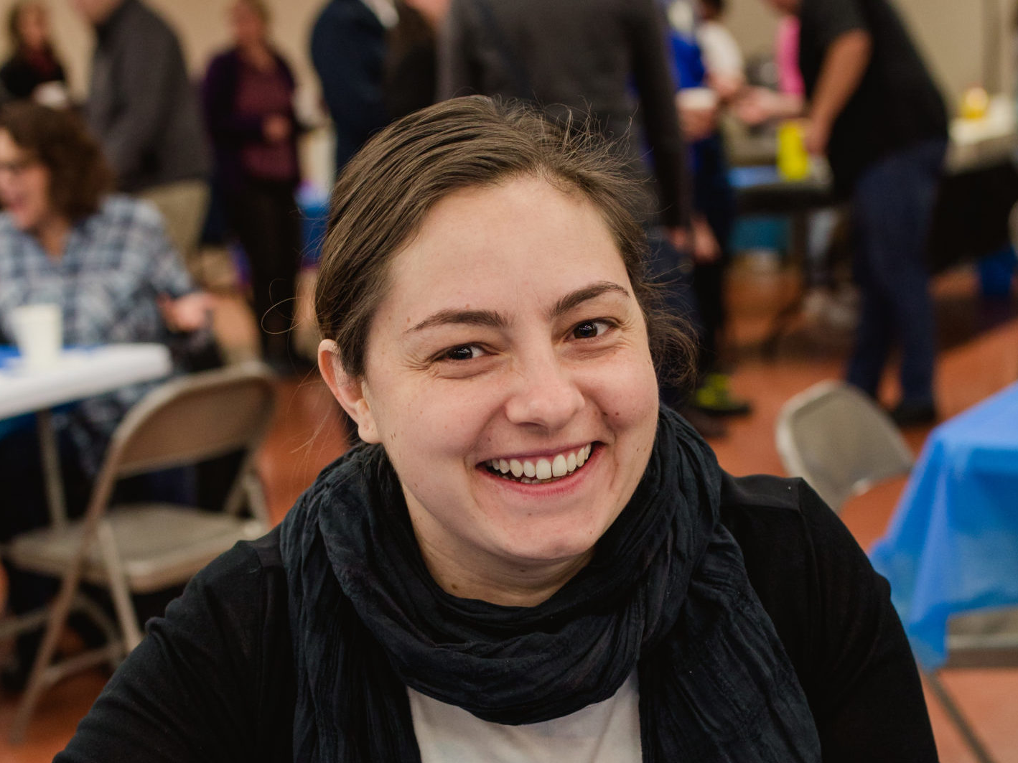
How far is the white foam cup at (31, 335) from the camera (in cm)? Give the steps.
Edge pixels: (34, 303), (34, 367)
True size ~ 14.6 cm
Apparent size = 367 - 303 = 64 px
Focal length ~ 1340 px
Distance = focal length * true size / apparent size = 1340 * 14.6 / 64 = 305.7 cm
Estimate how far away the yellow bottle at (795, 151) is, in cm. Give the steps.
Edge pixels: (788, 120), (794, 182)
True size ~ 31.6 cm
Apparent size = sqrt((794 - 788)**2 + (182 - 120)**2) = 62 px
Distance = focal length * true size / apparent size = 1340 * 31.6 / 62 = 683.0 cm
